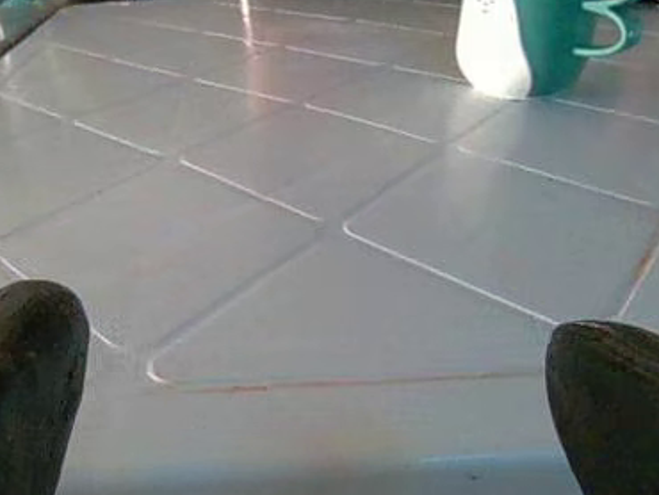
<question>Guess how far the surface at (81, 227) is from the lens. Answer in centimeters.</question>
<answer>Looks like 30 centimeters.</answer>
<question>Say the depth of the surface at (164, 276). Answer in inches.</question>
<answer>10 inches, roughly.</answer>
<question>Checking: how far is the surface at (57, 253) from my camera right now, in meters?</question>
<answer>I'd say 0.28 meters.</answer>
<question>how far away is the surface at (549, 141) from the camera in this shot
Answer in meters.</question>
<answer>It's roughly 0.39 meters from the lens.</answer>
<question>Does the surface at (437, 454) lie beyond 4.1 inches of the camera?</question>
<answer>Yes</answer>
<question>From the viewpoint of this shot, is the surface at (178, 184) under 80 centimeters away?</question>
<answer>Yes</answer>
